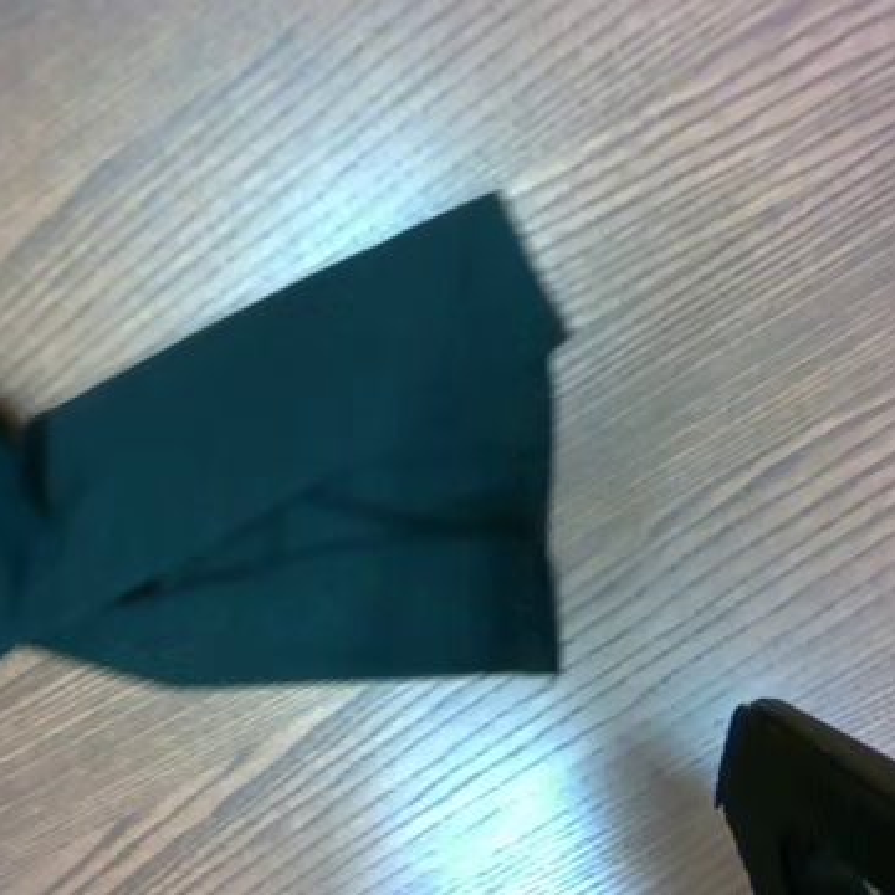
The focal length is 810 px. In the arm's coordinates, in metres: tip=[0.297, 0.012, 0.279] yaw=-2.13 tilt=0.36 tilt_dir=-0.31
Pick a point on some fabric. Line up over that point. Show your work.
Fabric: at (257, 520)
Where the gripper would land: (405, 472)
Offset right in the picture ~ -0.072 m
Offset up in the picture ~ -0.025 m
Picture right, in the arm's axes = (cos(yaw), sin(yaw)) = (cos(-2.13), sin(-2.13)) = (-0.531, -0.848)
Picture up, in the arm's axes = (-sin(yaw), cos(yaw)) = (0.848, -0.531)
Move = offset right * picture right + offset up * picture up = -0.072 * (-0.531, -0.848) + (-0.025) * (0.848, -0.531) = (0.017, 0.074) m
Target = tip + move = (0.297, 0.012) + (0.017, 0.074) = (0.314, 0.086) m
Length of the move = sqrt(0.017**2 + 0.074**2) = 0.076 m
Lined up before the move (within 0.02 m)? 0.076 >= 0.02, so no
